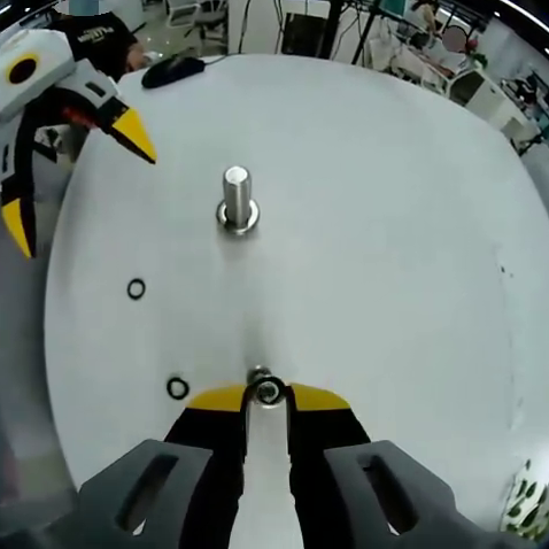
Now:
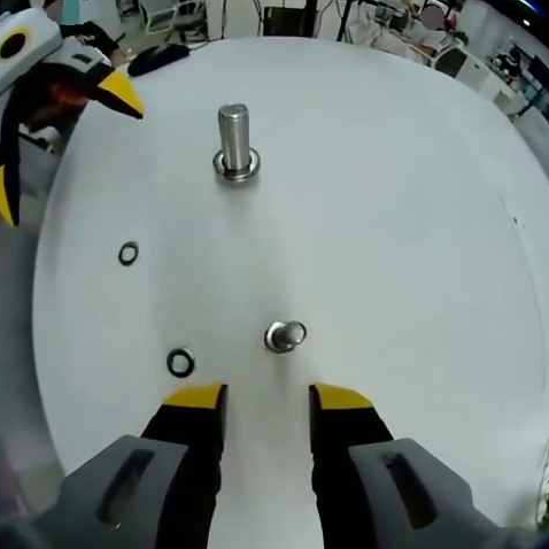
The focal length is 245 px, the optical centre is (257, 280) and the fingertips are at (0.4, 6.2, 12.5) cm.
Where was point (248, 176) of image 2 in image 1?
[247, 230]
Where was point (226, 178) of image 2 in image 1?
[227, 230]
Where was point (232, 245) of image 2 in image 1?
[227, 293]
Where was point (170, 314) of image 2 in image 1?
[170, 347]
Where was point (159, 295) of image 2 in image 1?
[161, 330]
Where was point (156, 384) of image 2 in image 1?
[156, 405]
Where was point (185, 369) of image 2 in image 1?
[182, 393]
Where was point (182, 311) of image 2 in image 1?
[180, 346]
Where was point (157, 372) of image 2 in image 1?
[157, 395]
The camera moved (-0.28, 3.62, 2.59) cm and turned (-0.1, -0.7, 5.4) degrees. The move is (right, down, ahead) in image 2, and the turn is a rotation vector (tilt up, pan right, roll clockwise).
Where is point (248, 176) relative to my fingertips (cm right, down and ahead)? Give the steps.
Match in image 1: (247, 230)
Lens distortion: too large to triangulate
Depth by eye: about 16.6 cm
Right of the camera: about -0.6 cm
Down from the camera: about -7.6 cm
From the fingertips = (right, down, depth) - fingertips = (-0.6, -7.6, 16.6) - (0.4, 6.2, 12.5) = (-1.0, -13.8, 4.1) cm
Would closing now pinch that exact spot? no
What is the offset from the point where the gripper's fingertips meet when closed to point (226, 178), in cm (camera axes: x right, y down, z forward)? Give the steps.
Match in image 1: (227, 230)
Lens distortion: too large to triangulate
Depth by eye: about 16.8 cm
Right of the camera: about -2.2 cm
Down from the camera: about -7.5 cm
From the fingertips = (right, down, depth) - fingertips = (-2.2, -7.5, 16.8) - (0.4, 6.2, 12.5) = (-2.6, -13.7, 4.3) cm
Would closing now pinch that exact spot? no
